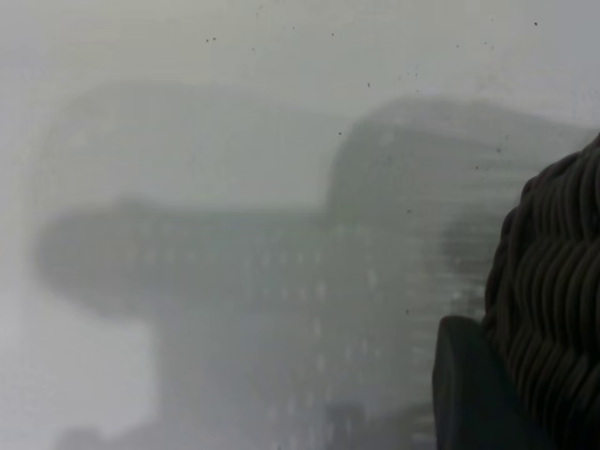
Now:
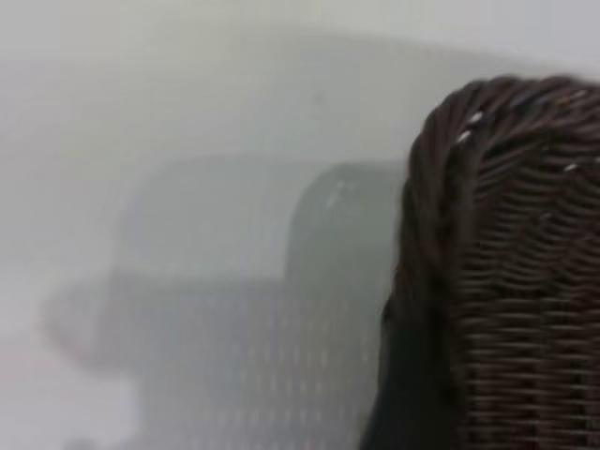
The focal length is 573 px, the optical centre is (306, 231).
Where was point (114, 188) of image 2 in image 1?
[95, 64]
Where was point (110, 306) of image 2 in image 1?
[93, 212]
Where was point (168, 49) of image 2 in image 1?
out of view
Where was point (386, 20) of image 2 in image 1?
out of view
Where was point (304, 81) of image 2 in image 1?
out of view
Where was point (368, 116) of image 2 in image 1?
out of view
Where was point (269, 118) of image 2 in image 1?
out of view
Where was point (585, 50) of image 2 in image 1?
out of view
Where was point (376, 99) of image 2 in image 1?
out of view
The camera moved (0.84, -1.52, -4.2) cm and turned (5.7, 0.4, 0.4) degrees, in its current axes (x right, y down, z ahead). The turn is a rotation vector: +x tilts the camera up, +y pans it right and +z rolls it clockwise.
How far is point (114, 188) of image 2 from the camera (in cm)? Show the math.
Match in image 1: (95, 64)
Lens distortion: small
With the camera's turn undone = (95, 64) rotated by (-5.7, -0.4, -0.4) degrees = (94, 125)
Parallax in y = 125 - 188 = -63 px
Pixels from centre = 125 - 231 = -106 px
Depth = (focal length * move down - pixels from centre * move ahead) / parallax = (573 * (-1.52) - (-106) * (-4.2)) / (-63) = (-870.96 - 445.2) / (-63) = -1316.16 / (-63) = 20.9 cm
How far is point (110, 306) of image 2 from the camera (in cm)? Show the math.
Match in image 1: (93, 212)
Lens distortion: small
With the camera's turn undone = (93, 212) rotated by (-5.7, -0.4, -0.4) degrees = (88, 271)
Parallax in y = 271 - 306 = -35 px
Pixels from centre = 271 - 231 = 40 px
Depth = (focal length * move down - pixels from centre * move ahead) / parallax = (573 * (-1.52) - 40 * (-4.2)) / (-35) = (-870.96 - (-168)) / (-35) = -702.96 / (-35) = 20.1 cm
